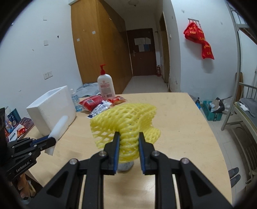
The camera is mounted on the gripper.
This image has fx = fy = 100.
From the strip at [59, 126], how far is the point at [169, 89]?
8.1 feet

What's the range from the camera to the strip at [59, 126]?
0.6 feet

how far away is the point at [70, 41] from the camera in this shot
4.3 feet

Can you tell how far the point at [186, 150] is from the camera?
0.7 feet

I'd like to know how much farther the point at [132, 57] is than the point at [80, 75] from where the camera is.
6.3 feet

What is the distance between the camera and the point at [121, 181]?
0.6 feet

